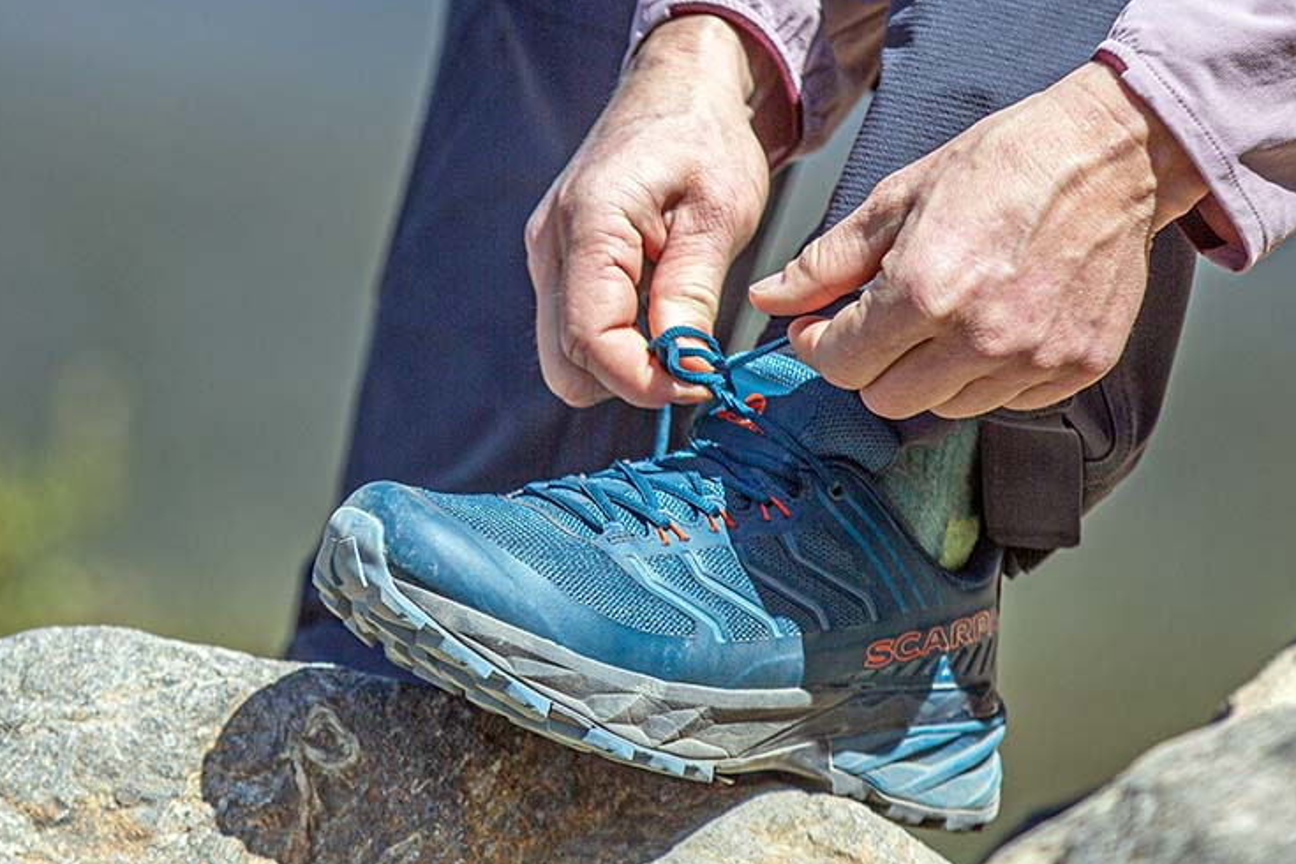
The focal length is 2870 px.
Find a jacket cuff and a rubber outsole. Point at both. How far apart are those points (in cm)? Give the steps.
Jacket cuff: pixel (1208, 157), depth ~ 110.2 cm
Rubber outsole: pixel (561, 722), depth ~ 113.0 cm
Gap in the image plane ~ 33.3 cm
Depth gap = 113.0 - 110.2 = 2.8 cm
Distance = sqrt(gap in the image plane**2 + depth gap**2) = sqrt(33.3**2 + 2.8**2) = 33.4 cm
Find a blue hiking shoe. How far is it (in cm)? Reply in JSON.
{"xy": [700, 603], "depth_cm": 115.8}
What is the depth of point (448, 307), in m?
1.48
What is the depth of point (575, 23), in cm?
151.3
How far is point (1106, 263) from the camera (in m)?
1.11
